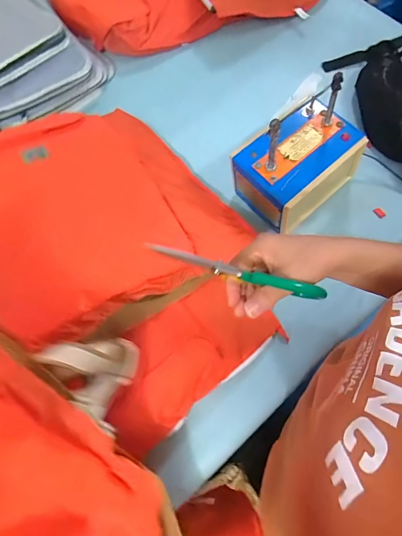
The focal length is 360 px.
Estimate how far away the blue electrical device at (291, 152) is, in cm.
56.2
